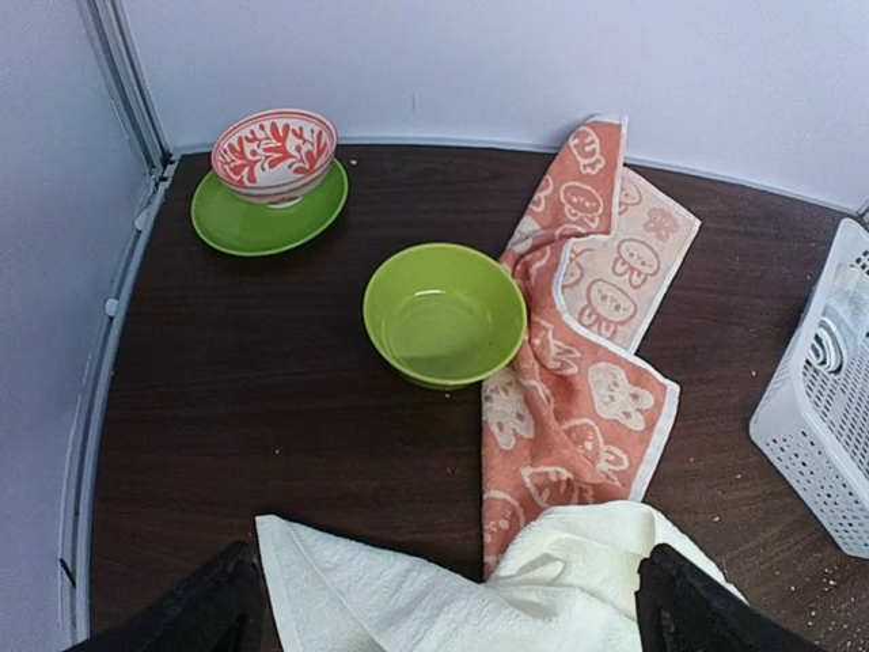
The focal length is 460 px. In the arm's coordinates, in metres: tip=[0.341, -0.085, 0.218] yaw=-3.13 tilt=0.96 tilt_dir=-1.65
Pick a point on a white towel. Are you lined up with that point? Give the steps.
White towel: at (560, 591)
Going straight down, the gripper lands at: (410, 579)
Offset right in the picture: about 0.093 m
Offset up in the picture: about -0.010 m
Picture right, in the arm's axes = (cos(yaw), sin(yaw)) = (cos(-3.13), sin(-3.13)) = (-1.000, -0.012)
Picture up, in the arm's axes = (-sin(yaw), cos(yaw)) = (0.012, -1.000)
Move = offset right * picture right + offset up * picture up = 0.093 * (-1.000, -0.012) + (-0.010) * (0.012, -1.000) = (-0.093, 0.009) m
New position = tip + move = (0.341, -0.085) + (-0.093, 0.009) = (0.248, -0.076) m
Distance to move = sqrt((-0.093)^2 + 0.009^2) = 0.093 m
Lined up (within 0.02 m)? 0.093 >= 0.02, so no
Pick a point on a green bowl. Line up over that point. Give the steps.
Green bowl: at (444, 313)
Going straight down, the gripper lands at: (410, 579)
Offset right in the picture: about 0.020 m
Offset up in the picture: about 0.196 m
Picture right, in the arm's axes = (cos(yaw), sin(yaw)) = (cos(-3.13), sin(-3.13)) = (-1.000, -0.012)
Picture up, in the arm's axes = (-sin(yaw), cos(yaw)) = (0.012, -1.000)
Move = offset right * picture right + offset up * picture up = 0.020 * (-1.000, -0.012) + 0.196 * (0.012, -1.000) = (-0.018, -0.196) m
New position = tip + move = (0.341, -0.085) + (-0.018, -0.196) = (0.323, -0.281) m
Distance to move = sqrt((-0.018)^2 + (-0.196)^2) = 0.197 m
Lined up to begin with (within 0.02 m)? 0.197 >= 0.02, so no
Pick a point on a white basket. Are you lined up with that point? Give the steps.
White basket: at (809, 421)
Going straight down, the gripper lands at: (410, 579)
Offset right in the picture: about 0.281 m
Offset up in the picture: about 0.079 m
Picture right, in the arm's axes = (cos(yaw), sin(yaw)) = (cos(-3.13), sin(-3.13)) = (-1.000, -0.012)
Picture up, in the arm's axes = (-sin(yaw), cos(yaw)) = (0.012, -1.000)
Move = offset right * picture right + offset up * picture up = 0.281 * (-1.000, -0.012) + 0.079 * (0.012, -1.000) = (-0.280, -0.082) m
New position = tip + move = (0.341, -0.085) + (-0.280, -0.082) = (0.061, -0.167) m
Distance to move = sqrt((-0.280)^2 + (-0.082)^2) = 0.292 m
Lined up (within 0.02 m)? 0.292 >= 0.02, so no
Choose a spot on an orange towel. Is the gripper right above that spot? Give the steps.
Orange towel: at (577, 414)
Going straight down, the gripper lands at: (410, 579)
Offset right in the picture: about 0.120 m
Offset up in the picture: about 0.117 m
Picture right, in the arm's axes = (cos(yaw), sin(yaw)) = (cos(-3.13), sin(-3.13)) = (-1.000, -0.012)
Picture up, in the arm's axes = (-sin(yaw), cos(yaw)) = (0.012, -1.000)
Move = offset right * picture right + offset up * picture up = 0.120 * (-1.000, -0.012) + 0.117 * (0.012, -1.000) = (-0.119, -0.118) m
New position = tip + move = (0.341, -0.085) + (-0.119, -0.118) = (0.222, -0.203) m
Distance to move = sqrt((-0.119)^2 + (-0.118)^2) = 0.168 m
Lined up (within 0.02 m)? 0.168 >= 0.02, so no
